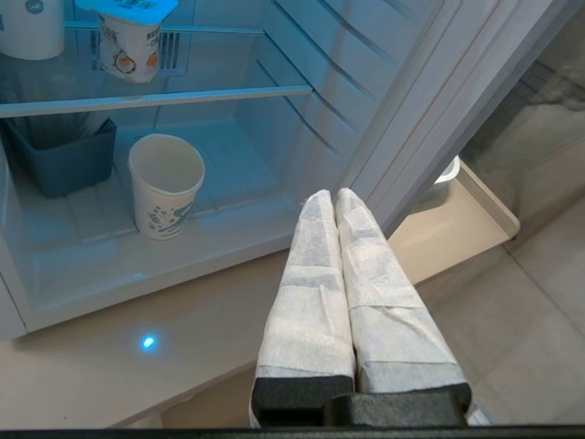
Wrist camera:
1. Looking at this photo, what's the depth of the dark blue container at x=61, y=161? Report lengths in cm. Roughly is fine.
40 cm
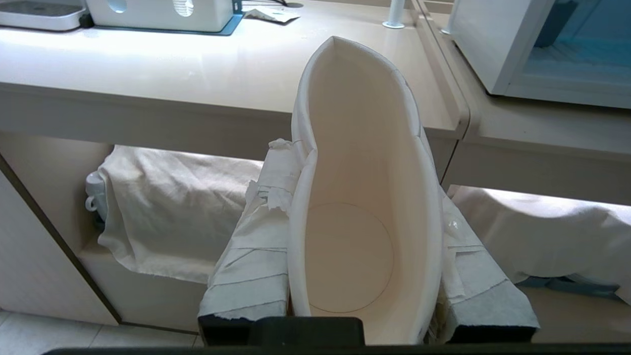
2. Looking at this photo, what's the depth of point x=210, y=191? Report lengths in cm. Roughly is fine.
80 cm
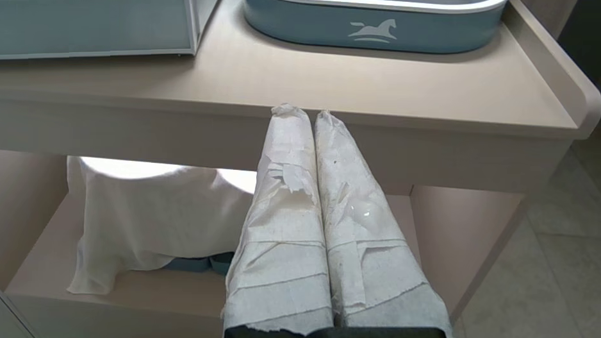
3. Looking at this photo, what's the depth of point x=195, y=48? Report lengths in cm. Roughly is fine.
45 cm
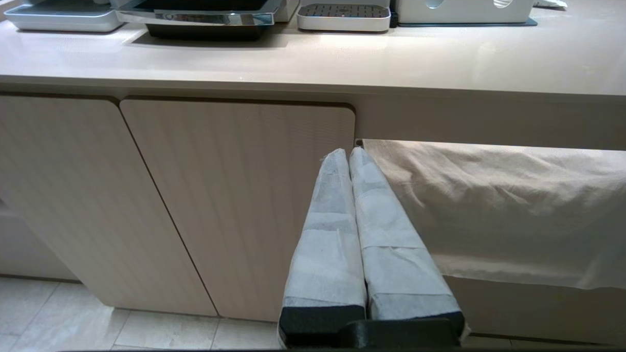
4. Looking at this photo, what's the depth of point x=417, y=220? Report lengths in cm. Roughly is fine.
82 cm
